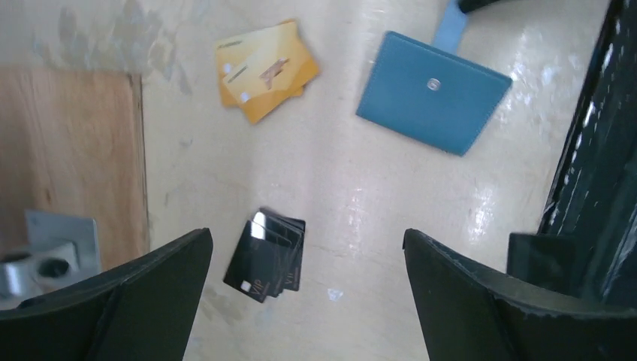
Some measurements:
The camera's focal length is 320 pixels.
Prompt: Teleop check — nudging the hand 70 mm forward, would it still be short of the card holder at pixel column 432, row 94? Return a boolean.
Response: True

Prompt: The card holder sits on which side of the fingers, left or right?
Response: Right.

